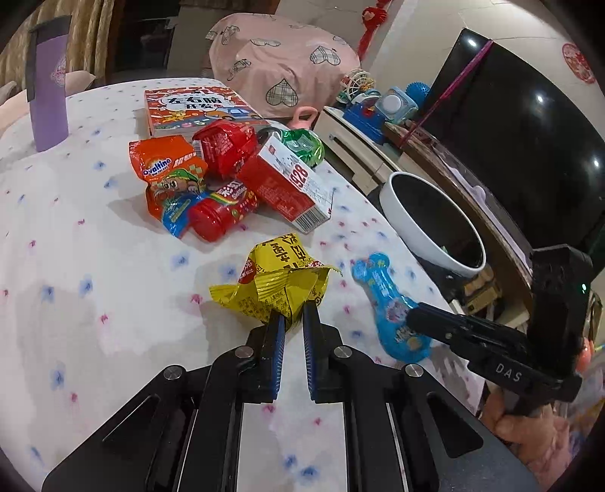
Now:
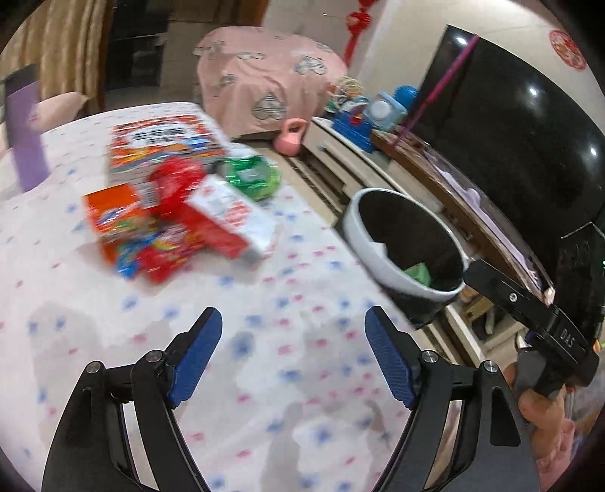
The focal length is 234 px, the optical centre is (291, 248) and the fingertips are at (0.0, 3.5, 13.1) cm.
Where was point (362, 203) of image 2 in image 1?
[394, 183]
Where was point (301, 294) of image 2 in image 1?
[357, 259]
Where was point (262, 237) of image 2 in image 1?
[321, 201]
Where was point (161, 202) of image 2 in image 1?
[213, 160]
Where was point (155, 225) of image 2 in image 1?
[204, 183]
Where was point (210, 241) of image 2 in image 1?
[269, 200]
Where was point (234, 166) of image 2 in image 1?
[282, 135]
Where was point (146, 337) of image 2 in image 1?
[204, 298]
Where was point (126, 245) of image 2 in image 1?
[173, 200]
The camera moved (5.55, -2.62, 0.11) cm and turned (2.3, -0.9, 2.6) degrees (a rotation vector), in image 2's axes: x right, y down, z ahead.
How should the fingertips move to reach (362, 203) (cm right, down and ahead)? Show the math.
In image 1: (394, 183)
Lens distortion: too large to triangulate
Estimated depth ≈ 32.9 cm
Right of the camera ≈ 10.5 cm
Down from the camera ≈ -6.7 cm
From the fingertips = (right, down, depth) − fingertips = (10.5, -6.7, 32.9) − (0.0, 3.5, 13.1) = (10.5, -10.2, 19.8) cm
Between the fingers? no
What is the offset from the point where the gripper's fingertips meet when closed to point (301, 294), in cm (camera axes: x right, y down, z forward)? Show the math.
In image 1: (357, 259)
Lens distortion: small
With the camera's turn undone = (357, 259) rotated by (-2.3, 0.9, -2.6) degrees = (362, 265)
Parallax in x = 362 − 301 = 61 px
Pixels from centre = 362 − 291 = 71 px
Depth = (focal length × move right − pixels from centre × move ahead) / parallax = (234 × 5.55 − 71 × 0.11) / 61 = (1298.7 − 7.81) / 61 = 1290.89 / 61 = 21.2 cm
Right of the camera = (x − centre x) × depth / focal length = (301 − 291) × 21.2 / 234 = 0.9 cm
Down from the camera = (y − centre y) × depth / focal length = (294 − 248) × 21.2 / 234 = 4.2 cm
From the fingertips = (right, down, depth) − fingertips = (0.9, 4.2, 21.2) − (0.0, 3.5, 13.1) = (0.9, 0.7, 8.1) cm
Between the fingers? no
